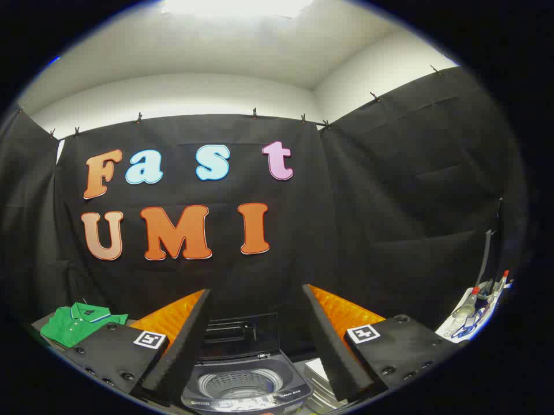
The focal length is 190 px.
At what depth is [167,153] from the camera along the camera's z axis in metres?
0.98

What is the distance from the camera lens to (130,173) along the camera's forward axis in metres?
0.87

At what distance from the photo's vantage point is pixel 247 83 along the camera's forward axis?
2008mm

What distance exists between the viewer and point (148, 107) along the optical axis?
139.5cm

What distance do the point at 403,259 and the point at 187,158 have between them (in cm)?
139.6

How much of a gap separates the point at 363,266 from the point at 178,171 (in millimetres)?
1273

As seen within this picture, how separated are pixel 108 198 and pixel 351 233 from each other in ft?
5.01

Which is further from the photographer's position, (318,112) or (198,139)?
(318,112)

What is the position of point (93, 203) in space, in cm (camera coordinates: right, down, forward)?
(-110.2, -5.0, 74.3)

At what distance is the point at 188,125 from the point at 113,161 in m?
0.58

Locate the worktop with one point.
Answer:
(44, 324)

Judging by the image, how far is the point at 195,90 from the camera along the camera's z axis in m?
1.68

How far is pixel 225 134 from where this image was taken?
1152 mm

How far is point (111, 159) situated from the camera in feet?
2.76

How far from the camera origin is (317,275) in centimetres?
108.9

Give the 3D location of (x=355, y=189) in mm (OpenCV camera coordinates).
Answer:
(518, -134, 1161)

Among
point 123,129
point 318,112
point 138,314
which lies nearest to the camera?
point 138,314
